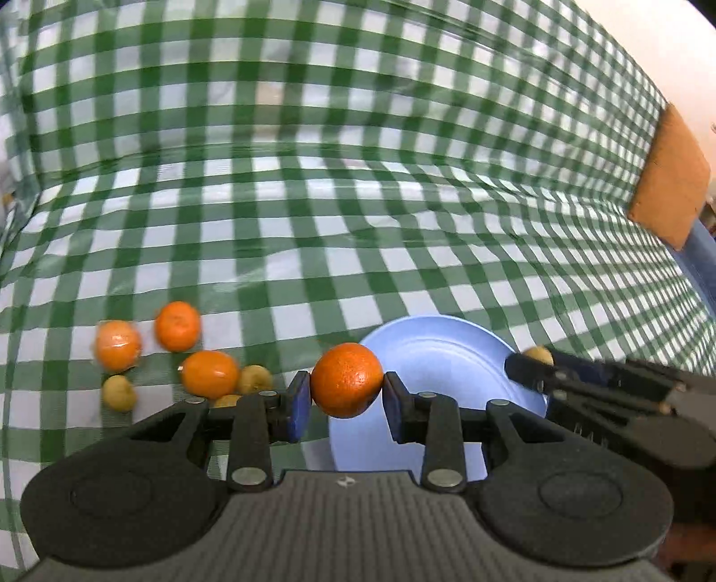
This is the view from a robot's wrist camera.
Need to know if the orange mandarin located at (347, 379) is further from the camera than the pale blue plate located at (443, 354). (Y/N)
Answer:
N.
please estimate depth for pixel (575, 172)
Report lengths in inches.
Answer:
Around 23.1 in.
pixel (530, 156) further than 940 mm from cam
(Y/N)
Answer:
N.
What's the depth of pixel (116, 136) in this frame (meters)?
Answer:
Around 0.309 m.
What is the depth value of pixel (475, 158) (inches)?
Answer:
Around 20.7 in.
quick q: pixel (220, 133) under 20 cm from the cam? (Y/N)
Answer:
N.
